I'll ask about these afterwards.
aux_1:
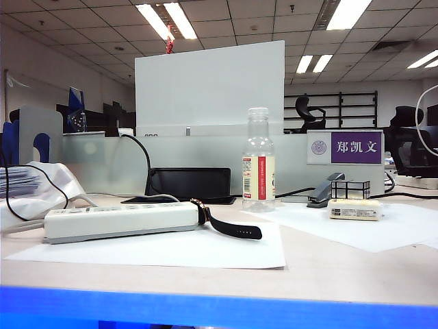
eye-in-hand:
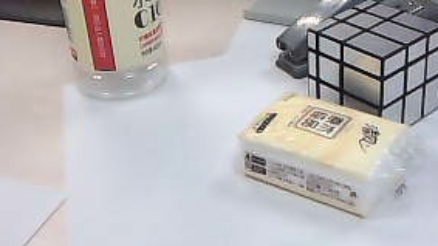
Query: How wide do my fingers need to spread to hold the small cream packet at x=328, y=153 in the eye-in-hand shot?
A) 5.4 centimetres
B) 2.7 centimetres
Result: A
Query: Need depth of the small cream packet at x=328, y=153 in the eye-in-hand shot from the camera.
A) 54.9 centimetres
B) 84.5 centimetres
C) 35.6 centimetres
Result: C
